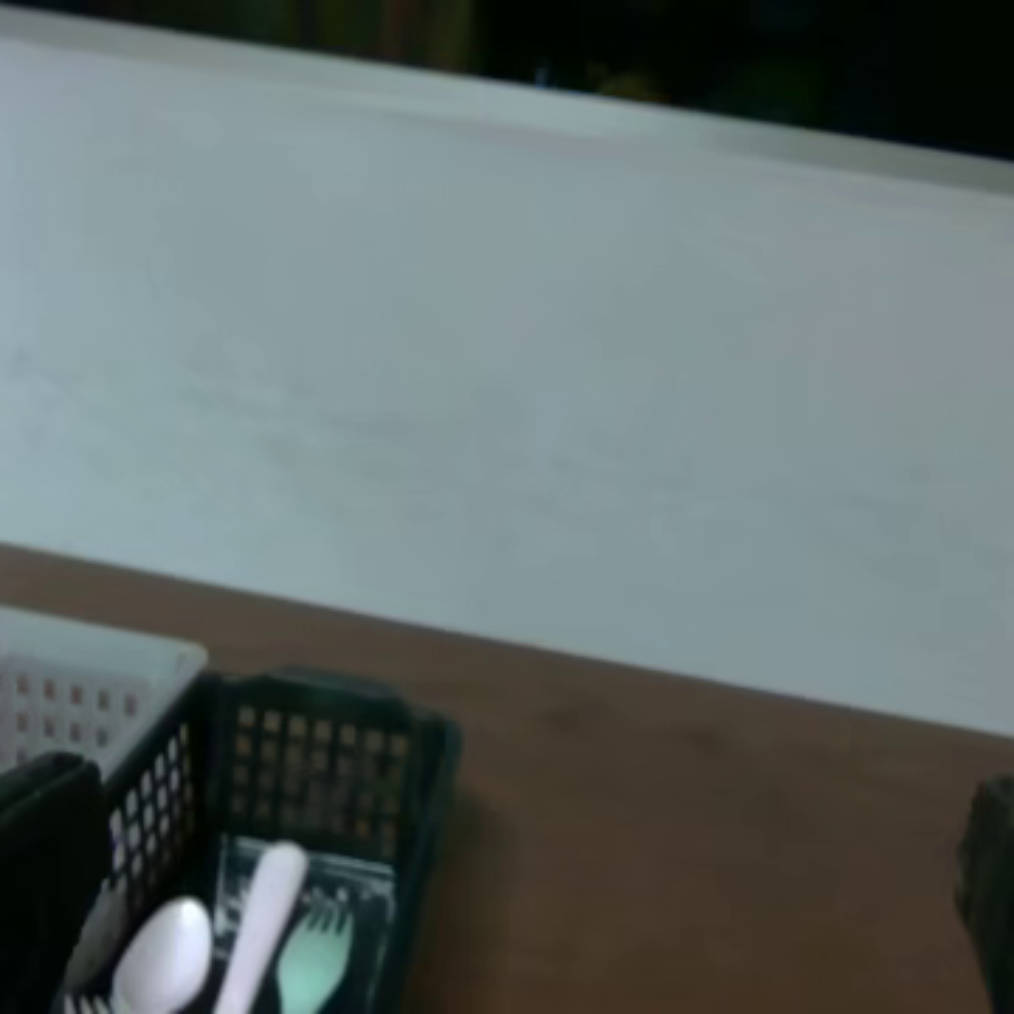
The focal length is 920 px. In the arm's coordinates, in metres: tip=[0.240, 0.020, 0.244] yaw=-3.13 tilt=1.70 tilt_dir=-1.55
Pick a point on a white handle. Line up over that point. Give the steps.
White handle: pixel (283, 868)
Where the gripper would land: below the picture
Offset right in the picture ≈ -0.088 m
Offset up in the picture ≈ 0.254 m
Picture right, in the arm's axes = (cos(yaw), sin(yaw)) = (cos(-3.13), sin(-3.13)) = (-1.000, -0.012)
Picture up, in the arm's axes = (-sin(yaw), cos(yaw)) = (0.012, -1.000)
Move = offset right × picture right + offset up × picture up = -0.088 × (-1.000, -0.012) + 0.254 × (0.012, -1.000) = (0.091, -0.253) m
Target = tip + move = (0.240, 0.020) + (0.091, -0.253) = (0.331, -0.233) m
Distance to move = √(0.091² + (-0.253)²) = 0.269 m
Lined up before moving (within 0.02 m)? 0.269 ≥ 0.02, so no
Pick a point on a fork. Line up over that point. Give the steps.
Fork: pixel (314, 961)
Where the gripper would land: below the picture
Offset right in the picture ≈ -0.065 m
Offset up in the picture ≈ 0.209 m
Picture right, in the arm's axes = (cos(yaw), sin(yaw)) = (cos(-3.13), sin(-3.13)) = (-1.000, -0.012)
Picture up, in the arm's axes = (-sin(yaw), cos(yaw)) = (0.012, -1.000)
Move = offset right × picture right + offset up × picture up = -0.065 × (-1.000, -0.012) + 0.209 × (0.012, -1.000) = (0.068, -0.208) m
Target = tip + move = (0.240, 0.020) + (0.068, -0.208) = (0.308, -0.188) m
Distance to move = √(0.068² + (-0.208)²) = 0.219 m
Lined up before moving (within 0.02 m)? 0.219 ≥ 0.02, so no
